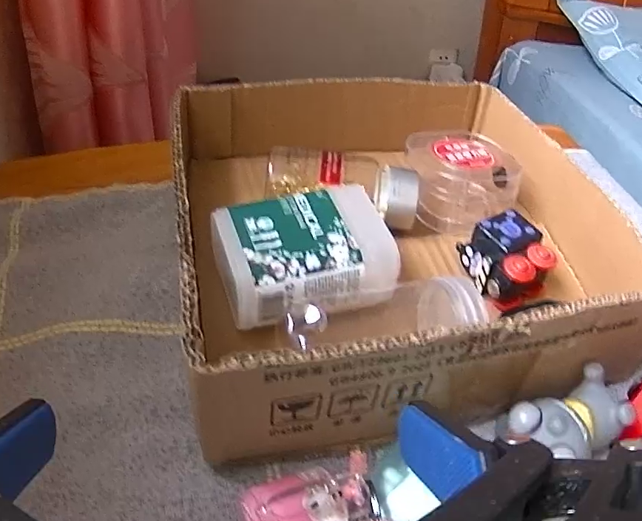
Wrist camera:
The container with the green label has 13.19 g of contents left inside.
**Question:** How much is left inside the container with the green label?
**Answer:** 13.19 g

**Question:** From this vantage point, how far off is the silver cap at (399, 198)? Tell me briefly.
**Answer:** Close to 33 centimeters.

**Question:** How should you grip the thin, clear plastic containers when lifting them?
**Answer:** Gently, to avoid crushing them

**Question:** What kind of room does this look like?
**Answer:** It looks like a bedroom, with a bed in the background.

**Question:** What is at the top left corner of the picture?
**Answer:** A pink curtain

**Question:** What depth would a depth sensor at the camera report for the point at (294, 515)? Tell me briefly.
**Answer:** Close to 20 centimeters.

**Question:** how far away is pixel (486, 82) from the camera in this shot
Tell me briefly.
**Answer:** 124 centimeters from the camera.

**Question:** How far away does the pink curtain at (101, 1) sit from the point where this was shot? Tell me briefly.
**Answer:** The pink curtain at (101, 1) sits about 46 centimeters away.

